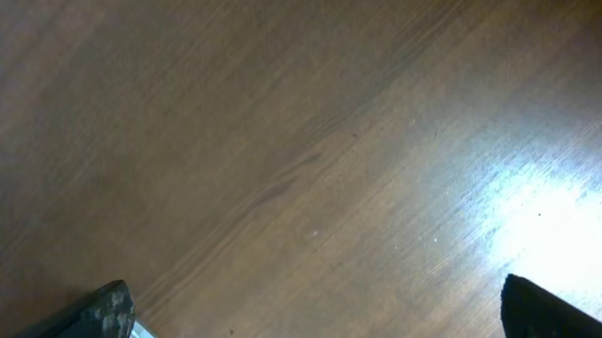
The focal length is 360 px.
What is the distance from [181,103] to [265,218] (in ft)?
0.521

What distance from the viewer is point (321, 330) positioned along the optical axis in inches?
16.19

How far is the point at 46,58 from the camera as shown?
0.397 meters

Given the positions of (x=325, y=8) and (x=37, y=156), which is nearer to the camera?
(x=325, y=8)

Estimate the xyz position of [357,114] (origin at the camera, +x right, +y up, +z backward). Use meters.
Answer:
(0.062, 0.060, -0.389)

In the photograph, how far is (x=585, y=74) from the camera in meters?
0.377

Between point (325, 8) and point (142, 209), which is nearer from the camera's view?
point (325, 8)

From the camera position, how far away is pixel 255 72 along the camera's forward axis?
389 mm

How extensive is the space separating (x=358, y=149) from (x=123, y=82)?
0.893 feet

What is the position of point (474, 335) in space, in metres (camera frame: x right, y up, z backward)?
(0.200, -0.192, -0.405)

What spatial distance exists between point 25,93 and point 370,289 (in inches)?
17.75

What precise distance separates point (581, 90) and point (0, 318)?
716mm

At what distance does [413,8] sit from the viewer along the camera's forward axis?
37.8 cm

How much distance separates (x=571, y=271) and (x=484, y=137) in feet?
0.605

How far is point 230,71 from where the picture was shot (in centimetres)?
39.0

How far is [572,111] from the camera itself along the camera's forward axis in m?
0.381

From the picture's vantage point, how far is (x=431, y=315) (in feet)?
1.328

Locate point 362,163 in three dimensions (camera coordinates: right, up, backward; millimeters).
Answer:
(69, 6, -394)

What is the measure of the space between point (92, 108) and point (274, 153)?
211 mm

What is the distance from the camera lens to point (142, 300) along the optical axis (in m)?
0.415
